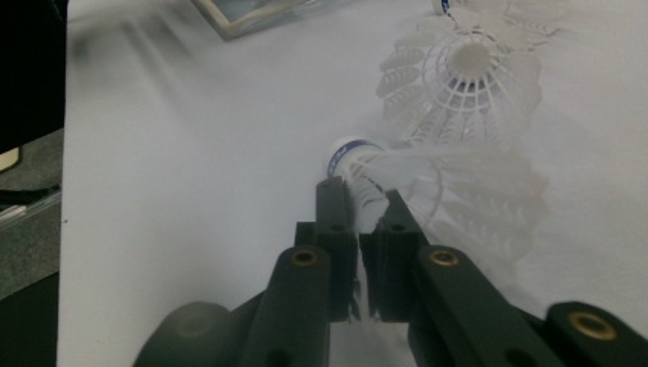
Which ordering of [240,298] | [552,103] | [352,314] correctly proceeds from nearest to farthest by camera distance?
1. [352,314]
2. [240,298]
3. [552,103]

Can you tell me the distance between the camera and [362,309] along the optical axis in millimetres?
90

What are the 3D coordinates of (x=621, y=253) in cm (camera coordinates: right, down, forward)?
(10.3, 2.4, 11.4)

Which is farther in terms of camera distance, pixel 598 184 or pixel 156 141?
pixel 156 141

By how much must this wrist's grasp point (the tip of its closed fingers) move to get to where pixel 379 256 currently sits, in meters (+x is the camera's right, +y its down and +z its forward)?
(0.004, 0.011, -0.034)

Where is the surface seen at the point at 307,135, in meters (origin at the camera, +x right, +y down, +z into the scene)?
(-0.008, -0.026, 0.179)

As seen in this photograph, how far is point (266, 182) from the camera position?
16.1cm

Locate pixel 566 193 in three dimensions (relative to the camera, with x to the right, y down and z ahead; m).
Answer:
(0.097, 0.004, 0.132)

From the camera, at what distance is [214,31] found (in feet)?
0.936

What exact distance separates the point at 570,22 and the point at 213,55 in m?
0.247

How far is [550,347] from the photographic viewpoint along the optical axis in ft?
0.179

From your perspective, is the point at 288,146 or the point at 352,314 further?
the point at 288,146

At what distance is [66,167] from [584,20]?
1.084ft

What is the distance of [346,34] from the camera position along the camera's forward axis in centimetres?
24.5

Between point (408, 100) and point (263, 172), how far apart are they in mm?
79

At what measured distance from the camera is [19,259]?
107.0 centimetres

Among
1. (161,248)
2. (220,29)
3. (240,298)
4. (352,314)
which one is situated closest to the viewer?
(352,314)

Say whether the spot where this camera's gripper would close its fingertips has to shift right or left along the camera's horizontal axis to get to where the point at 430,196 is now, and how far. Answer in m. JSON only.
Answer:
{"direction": "right", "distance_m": 0.035}

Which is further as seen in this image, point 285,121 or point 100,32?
point 100,32

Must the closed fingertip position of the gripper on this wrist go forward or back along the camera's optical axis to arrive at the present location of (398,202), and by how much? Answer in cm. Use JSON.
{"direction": "back", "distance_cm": 2.0}

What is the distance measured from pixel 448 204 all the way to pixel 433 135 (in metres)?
0.041

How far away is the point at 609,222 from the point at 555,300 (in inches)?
1.59

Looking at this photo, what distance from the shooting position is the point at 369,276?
84 millimetres

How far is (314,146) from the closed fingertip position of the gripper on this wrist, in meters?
0.067

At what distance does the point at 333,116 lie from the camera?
0.185m

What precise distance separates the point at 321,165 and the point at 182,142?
0.288 ft

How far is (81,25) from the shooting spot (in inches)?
13.68
